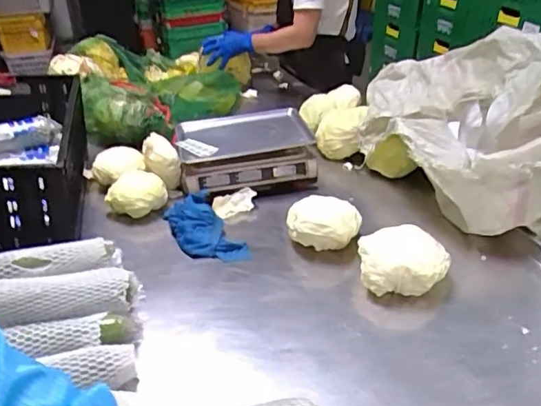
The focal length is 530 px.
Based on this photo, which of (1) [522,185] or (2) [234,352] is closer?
(2) [234,352]

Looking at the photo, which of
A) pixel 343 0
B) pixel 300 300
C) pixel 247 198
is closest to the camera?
pixel 300 300

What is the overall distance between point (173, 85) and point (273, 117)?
0.515 m

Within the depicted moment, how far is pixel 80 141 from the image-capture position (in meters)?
1.363

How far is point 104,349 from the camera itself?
0.788m

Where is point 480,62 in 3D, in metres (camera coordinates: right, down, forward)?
(0.555, -0.372, 1.437)

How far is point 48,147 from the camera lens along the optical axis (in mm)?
1286

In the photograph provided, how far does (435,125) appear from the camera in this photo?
1199 mm

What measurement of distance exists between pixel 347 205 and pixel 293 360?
384 millimetres

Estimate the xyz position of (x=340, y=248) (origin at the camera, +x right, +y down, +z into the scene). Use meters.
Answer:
(0.140, 0.092, 1.065)

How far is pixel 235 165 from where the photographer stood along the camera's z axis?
1.247 meters

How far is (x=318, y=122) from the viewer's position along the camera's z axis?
1.418 meters

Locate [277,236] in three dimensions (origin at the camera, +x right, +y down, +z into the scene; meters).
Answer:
(0.015, 0.073, 1.154)

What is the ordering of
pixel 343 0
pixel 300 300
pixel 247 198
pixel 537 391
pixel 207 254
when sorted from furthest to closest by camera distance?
1. pixel 343 0
2. pixel 247 198
3. pixel 207 254
4. pixel 300 300
5. pixel 537 391

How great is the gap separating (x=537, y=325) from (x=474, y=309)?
106 millimetres

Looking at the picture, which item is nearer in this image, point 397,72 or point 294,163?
point 294,163

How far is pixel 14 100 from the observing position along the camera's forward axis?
4.596 feet

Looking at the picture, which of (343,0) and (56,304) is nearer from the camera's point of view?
(56,304)

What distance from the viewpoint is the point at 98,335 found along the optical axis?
828mm

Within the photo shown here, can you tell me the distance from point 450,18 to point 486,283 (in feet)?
5.119

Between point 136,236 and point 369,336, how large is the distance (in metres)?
0.554

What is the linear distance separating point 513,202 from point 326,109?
0.567 meters

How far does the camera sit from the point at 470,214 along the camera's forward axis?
1067 mm
